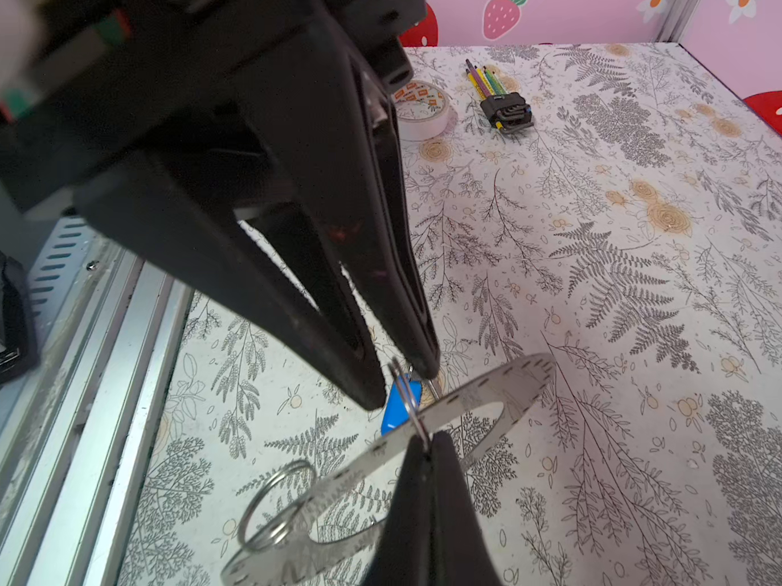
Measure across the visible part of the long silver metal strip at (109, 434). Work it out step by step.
Real size ≈ 2.9 cm
Edges: (84, 425), (125, 440)
Apparent size = √((125 − 84)² + (440 − 425)²) = 44 px
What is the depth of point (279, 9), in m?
0.066
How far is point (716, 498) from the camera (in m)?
0.255
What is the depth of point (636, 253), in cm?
37.9
